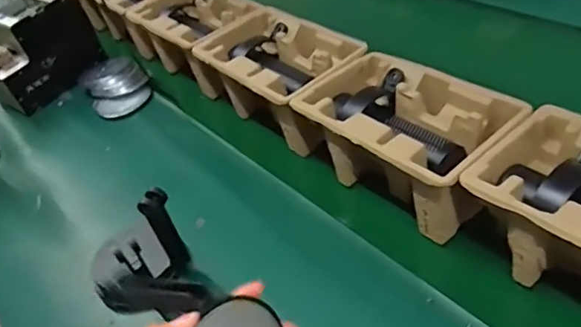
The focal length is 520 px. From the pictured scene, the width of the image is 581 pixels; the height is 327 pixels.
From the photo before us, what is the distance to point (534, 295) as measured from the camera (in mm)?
491

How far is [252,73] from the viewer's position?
0.67 meters

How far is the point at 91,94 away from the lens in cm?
87.5

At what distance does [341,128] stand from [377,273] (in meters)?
0.15

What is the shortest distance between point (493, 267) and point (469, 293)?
37 millimetres

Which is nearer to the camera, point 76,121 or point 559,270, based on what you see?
point 559,270

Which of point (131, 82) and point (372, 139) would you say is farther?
point (131, 82)

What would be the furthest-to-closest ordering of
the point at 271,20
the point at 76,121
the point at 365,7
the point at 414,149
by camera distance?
the point at 365,7 → the point at 76,121 → the point at 271,20 → the point at 414,149

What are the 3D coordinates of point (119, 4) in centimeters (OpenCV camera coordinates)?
(-30.9, -28.9, 94.5)

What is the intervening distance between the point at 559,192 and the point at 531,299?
0.389 ft

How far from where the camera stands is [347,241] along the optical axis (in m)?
0.56

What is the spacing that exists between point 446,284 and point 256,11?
49.1cm

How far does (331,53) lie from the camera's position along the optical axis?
679mm

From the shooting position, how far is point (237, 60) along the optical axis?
0.70 m

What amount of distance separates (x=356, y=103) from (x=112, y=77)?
477 millimetres

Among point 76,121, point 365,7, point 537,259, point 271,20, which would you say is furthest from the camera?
point 365,7

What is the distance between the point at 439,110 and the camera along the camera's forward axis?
0.59m

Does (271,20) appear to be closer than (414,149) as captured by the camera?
No

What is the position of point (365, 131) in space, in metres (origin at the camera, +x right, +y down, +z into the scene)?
(0.077, -0.033, 0.533)

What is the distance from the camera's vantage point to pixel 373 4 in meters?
1.13

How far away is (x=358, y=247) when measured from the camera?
555 mm

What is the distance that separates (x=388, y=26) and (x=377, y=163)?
615 millimetres

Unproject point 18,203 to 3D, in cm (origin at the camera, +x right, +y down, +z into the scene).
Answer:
(-37.7, 5.5, 72.8)
